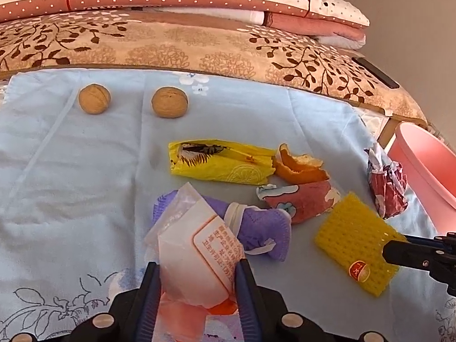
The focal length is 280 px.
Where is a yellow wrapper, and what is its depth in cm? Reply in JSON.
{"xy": [212, 159], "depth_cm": 22.7}
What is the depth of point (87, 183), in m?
0.214
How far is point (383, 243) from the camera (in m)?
0.185
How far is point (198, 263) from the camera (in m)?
0.112
